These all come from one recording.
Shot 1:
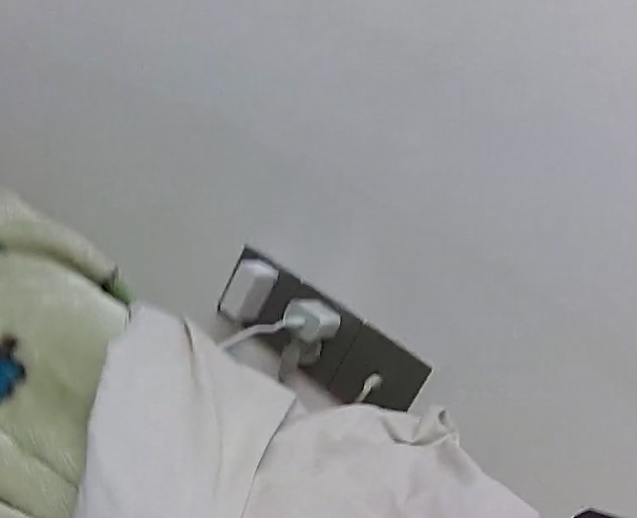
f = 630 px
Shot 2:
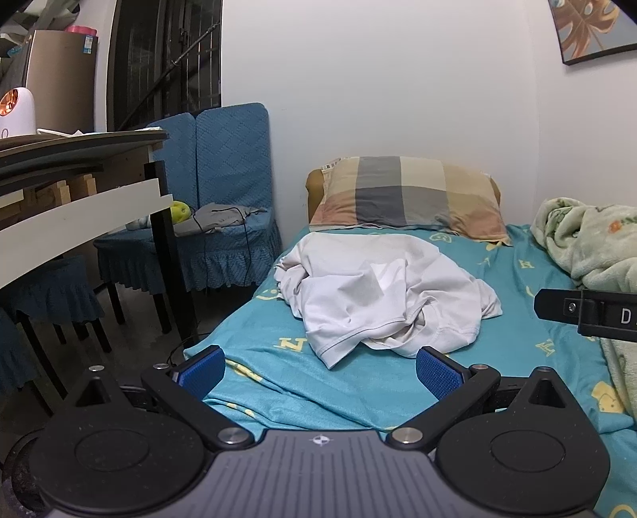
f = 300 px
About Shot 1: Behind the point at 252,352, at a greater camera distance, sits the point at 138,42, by 104 mm.
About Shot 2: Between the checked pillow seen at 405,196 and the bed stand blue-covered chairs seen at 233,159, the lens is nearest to the checked pillow.
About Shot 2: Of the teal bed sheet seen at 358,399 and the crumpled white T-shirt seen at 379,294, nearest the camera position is the teal bed sheet.
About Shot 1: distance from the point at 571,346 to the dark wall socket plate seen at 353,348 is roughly 155 mm
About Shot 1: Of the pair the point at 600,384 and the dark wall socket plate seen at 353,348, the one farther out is the dark wall socket plate seen at 353,348.
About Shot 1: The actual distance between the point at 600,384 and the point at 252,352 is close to 255 mm.
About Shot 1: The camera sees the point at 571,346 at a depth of 370 mm.
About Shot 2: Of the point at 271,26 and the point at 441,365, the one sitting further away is the point at 271,26.
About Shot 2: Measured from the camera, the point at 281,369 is 360 mm away.
